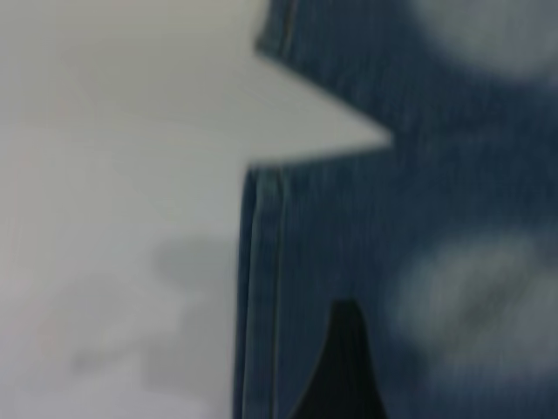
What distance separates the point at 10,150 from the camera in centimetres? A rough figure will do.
33

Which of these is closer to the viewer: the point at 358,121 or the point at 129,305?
point at 129,305

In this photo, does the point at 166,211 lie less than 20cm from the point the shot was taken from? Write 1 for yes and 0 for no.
0

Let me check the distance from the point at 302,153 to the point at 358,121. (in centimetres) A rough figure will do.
5

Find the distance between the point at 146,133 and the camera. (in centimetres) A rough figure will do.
35

